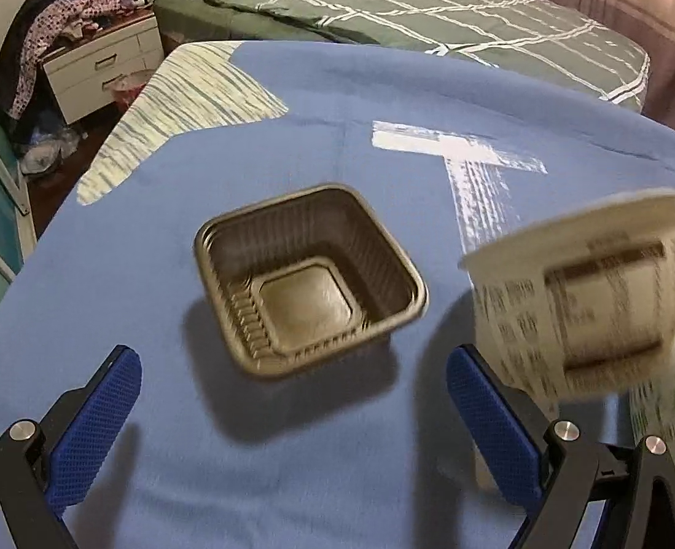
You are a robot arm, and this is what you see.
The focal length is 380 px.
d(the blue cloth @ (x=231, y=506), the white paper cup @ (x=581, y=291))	126mm.
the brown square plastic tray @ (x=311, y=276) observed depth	163mm.
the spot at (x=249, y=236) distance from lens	146mm.
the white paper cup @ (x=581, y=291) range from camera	90mm.
